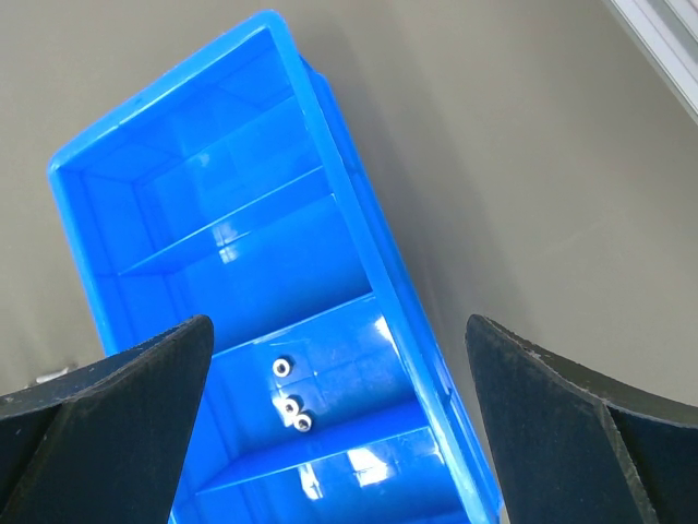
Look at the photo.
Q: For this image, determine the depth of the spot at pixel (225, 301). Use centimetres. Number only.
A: 34.6
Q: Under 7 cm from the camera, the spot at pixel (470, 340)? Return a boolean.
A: false
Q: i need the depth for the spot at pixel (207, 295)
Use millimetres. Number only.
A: 351
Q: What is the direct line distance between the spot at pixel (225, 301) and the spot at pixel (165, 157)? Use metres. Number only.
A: 0.124
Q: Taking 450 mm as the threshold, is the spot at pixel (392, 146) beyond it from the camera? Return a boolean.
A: false
